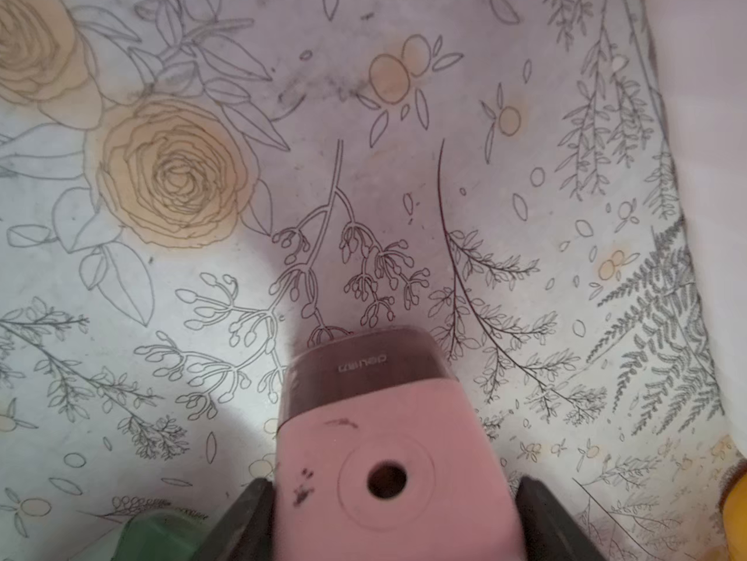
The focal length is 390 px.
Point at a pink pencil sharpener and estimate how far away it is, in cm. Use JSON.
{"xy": [398, 526], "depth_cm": 8.5}
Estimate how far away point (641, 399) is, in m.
0.209
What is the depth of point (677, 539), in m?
0.287
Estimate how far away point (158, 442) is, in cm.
13.9
